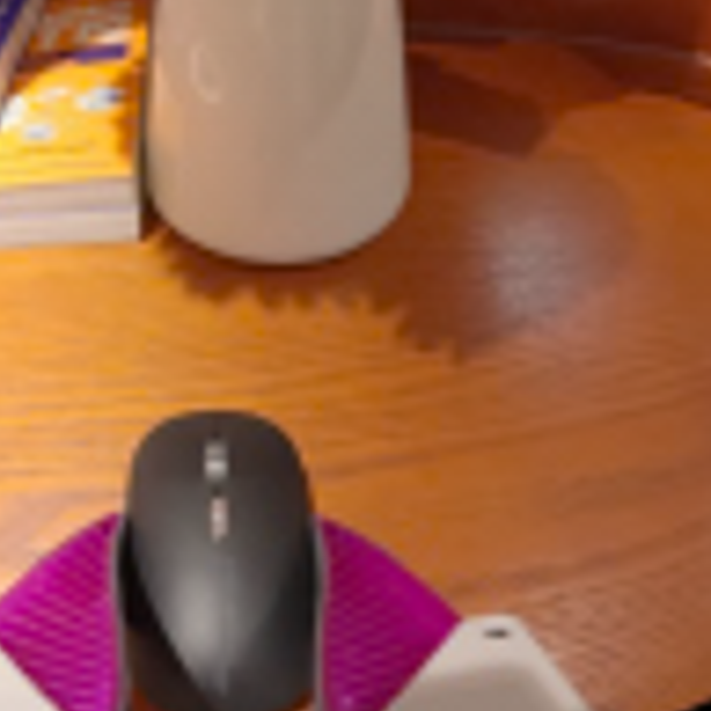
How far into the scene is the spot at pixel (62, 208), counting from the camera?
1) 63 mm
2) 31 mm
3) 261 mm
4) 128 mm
3
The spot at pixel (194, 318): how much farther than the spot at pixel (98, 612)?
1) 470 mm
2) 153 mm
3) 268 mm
2
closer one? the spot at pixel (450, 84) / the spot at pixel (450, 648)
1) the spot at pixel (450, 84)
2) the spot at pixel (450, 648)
2
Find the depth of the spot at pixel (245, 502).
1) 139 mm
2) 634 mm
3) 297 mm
1
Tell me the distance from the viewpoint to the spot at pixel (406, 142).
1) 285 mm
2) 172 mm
1
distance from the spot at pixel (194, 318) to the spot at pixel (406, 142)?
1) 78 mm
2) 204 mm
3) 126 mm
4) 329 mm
3
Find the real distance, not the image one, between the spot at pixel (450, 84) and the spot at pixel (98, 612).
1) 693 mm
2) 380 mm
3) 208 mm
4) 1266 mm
2
